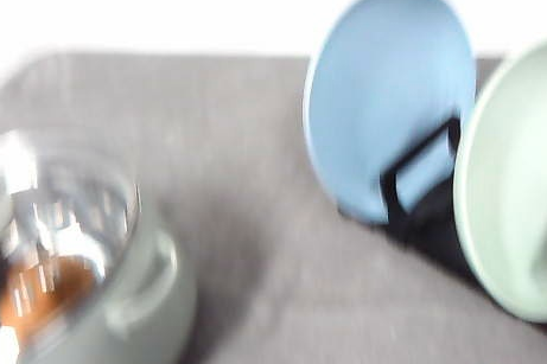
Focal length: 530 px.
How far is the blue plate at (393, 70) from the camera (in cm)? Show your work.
True span: about 18.7 cm
Edge pixels: (318, 175), (451, 9)
Span in pixels = sqrt((451 - 318)^2 + (175 - 9)^2) = 213 px
Depth = focal length * true span / span in pixels = 530 * 18.7 / 213 = 46.5 cm
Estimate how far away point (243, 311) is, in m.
0.51
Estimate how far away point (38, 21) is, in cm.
95.2
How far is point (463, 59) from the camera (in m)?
0.50
